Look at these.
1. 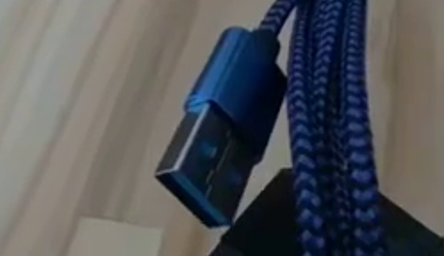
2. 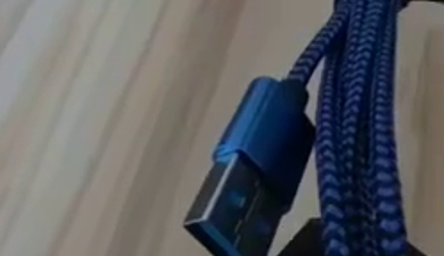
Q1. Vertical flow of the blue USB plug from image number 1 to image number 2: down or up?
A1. down

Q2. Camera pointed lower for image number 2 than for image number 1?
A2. no

